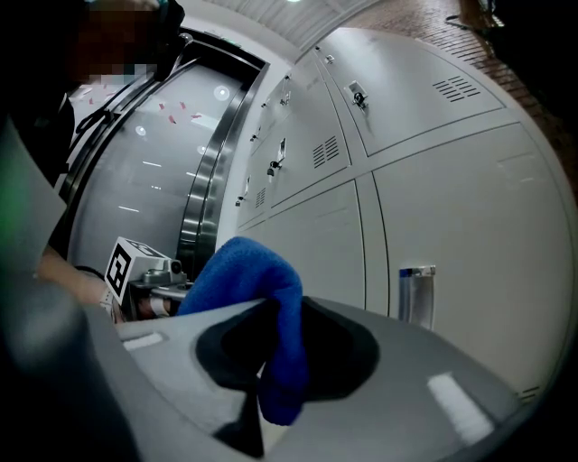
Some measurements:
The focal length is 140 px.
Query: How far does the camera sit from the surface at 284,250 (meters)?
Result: 0.317 m.
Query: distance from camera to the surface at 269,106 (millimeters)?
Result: 783 mm.
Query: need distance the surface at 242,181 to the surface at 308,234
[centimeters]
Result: 60.5 cm.
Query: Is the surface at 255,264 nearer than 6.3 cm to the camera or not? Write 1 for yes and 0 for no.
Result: 0
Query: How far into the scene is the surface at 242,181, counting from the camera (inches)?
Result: 28.2 in.
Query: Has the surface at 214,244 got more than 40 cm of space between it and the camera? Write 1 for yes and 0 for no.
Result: 1
